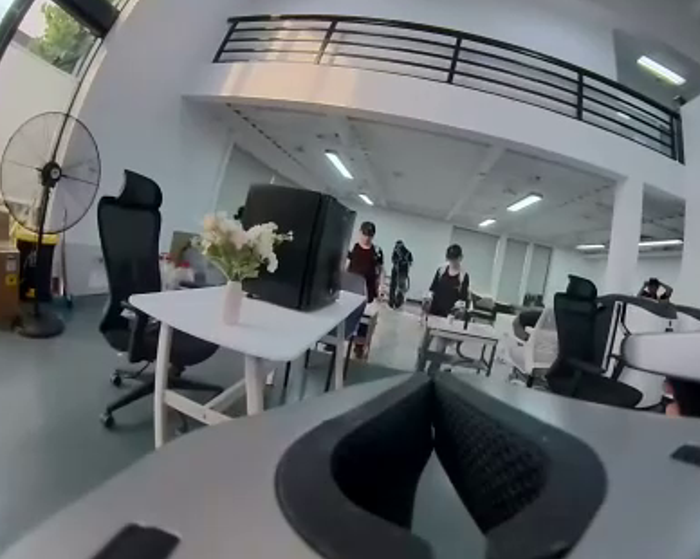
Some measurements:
What's farther from the viewpoint: point (309, 249) or point (221, 45)?
A: point (221, 45) B: point (309, 249)
-> A
what depth is the fridge at (293, 247) at
A: 1.12 meters B: 1.65 meters
-> A
If I'm looking through this camera, how far away is point (302, 296)?
A: 0.56 meters B: 0.28 meters C: 1.13 meters D: 0.14 meters
-> C
Looking at this photo, would you say point (388, 29) is nearer to the camera than point (525, 110)?
A: No B: Yes
-> A
Camera distance of point (592, 354)?
A: 3.58 meters B: 1.63 meters
-> B
